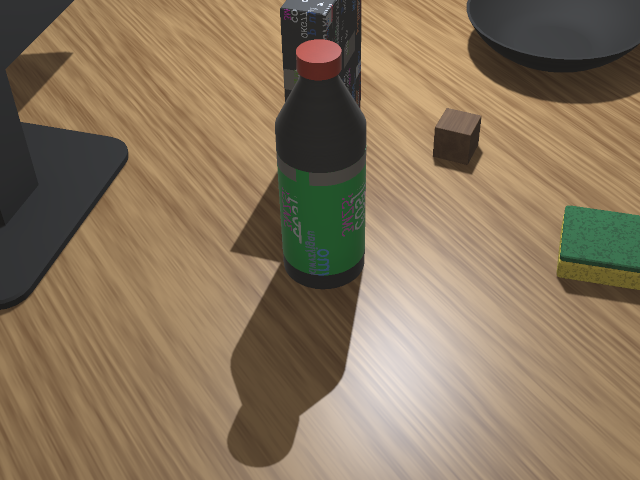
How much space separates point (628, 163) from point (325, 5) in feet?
1.022

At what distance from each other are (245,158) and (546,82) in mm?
313

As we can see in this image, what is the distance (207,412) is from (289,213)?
0.154 metres

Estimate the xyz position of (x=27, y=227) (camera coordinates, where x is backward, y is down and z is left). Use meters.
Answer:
(-0.763, -0.010, 0.239)

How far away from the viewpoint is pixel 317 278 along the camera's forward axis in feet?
2.328

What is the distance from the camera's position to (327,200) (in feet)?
2.156

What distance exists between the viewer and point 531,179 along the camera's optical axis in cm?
81.1

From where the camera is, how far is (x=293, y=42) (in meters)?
0.727

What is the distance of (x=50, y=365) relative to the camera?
0.667 metres

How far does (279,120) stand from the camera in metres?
0.644

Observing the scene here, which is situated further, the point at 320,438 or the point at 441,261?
the point at 441,261

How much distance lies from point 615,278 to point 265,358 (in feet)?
0.888

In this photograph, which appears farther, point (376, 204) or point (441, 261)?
point (376, 204)

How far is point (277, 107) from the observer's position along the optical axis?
0.901 meters

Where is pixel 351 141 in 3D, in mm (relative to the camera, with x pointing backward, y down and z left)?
(-633, -67, -21)

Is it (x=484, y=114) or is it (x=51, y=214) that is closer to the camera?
(x=51, y=214)

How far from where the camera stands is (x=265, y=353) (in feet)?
2.199
